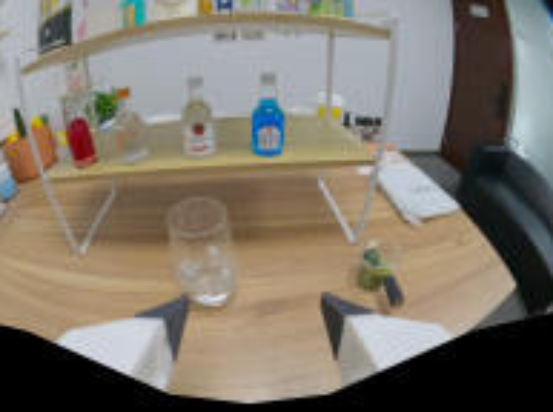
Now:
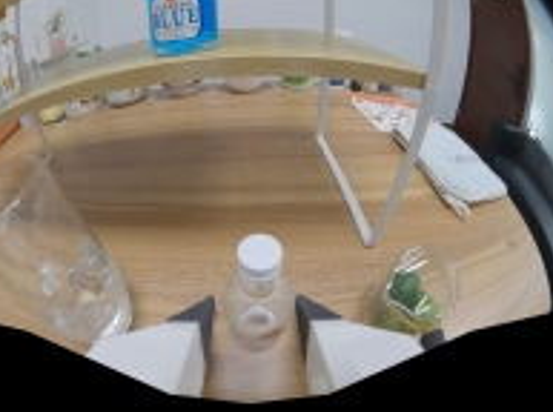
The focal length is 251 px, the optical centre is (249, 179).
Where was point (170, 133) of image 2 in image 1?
[216, 180]
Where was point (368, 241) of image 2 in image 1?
[352, 242]
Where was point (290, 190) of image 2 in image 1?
[305, 217]
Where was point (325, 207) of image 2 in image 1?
[326, 225]
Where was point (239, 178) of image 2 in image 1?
[273, 211]
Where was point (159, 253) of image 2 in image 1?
[236, 254]
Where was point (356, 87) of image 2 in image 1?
hidden
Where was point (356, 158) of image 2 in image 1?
[345, 195]
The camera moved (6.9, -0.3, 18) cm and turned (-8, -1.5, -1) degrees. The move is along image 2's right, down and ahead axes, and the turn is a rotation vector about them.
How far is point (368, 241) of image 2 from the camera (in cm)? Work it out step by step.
Match in image 1: (352, 242)
Lens distortion: too large to triangulate
Depth by eye ≈ 20.5 cm
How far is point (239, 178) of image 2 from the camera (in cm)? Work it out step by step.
Match in image 1: (273, 211)
Lens distortion: small
Corrected for the turn = (273, 211) rotated by (8, 1.5, 1) degrees = (279, 176)
Shift in x = 279 − 239 = 40 px
Pixels from centre = 279 − 249 = 30 px
Depth = (focal length × move right − pixels from centre × move ahead) ÷ shift = (251 × 6.9 − 30 × 18) ÷ 40 = (1731.9 − 540) ÷ 40 = 1191.9 ÷ 40 = 29.8 cm
